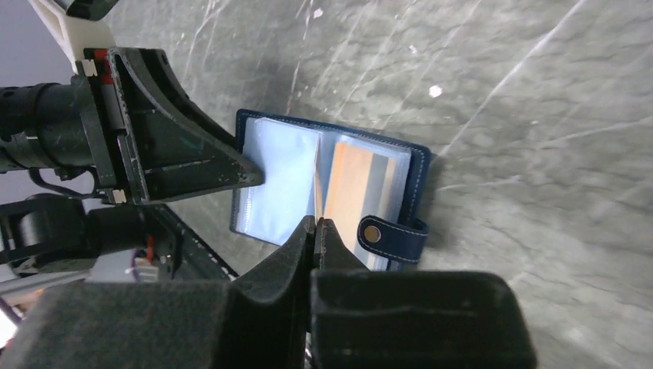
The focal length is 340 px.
What's the distance from my viewpoint to the point at column 514, row 78? Answer in centimeters. Use a full sentence. Answer: The point at column 514, row 78 lies at roughly 16.8 centimeters from the camera.
Given 8.7 centimeters, is the point at column 616, row 241 nearer the camera than that? Answer: No
From where the camera is, is the point at column 302, row 148 the more distant one compared to the point at column 581, row 354? Answer: Yes
hey which is further back, the point at column 394, row 65 or the point at column 230, row 136
Use a full sentence. Answer: Between the point at column 230, row 136 and the point at column 394, row 65, the one that lies farther from the camera is the point at column 230, row 136.
What's the camera depth reading for the point at column 367, row 264? Answer in centimeters. Use a full sentence. Answer: From where the picture was taken, the point at column 367, row 264 is about 21.3 centimeters away.
What is the distance between the point at column 302, row 148 and the point at column 367, row 264, measured point to point? Answer in centimeters. Use a full sentence. Answer: Going straight from the point at column 302, row 148 to the point at column 367, row 264 covers 9.2 centimeters.
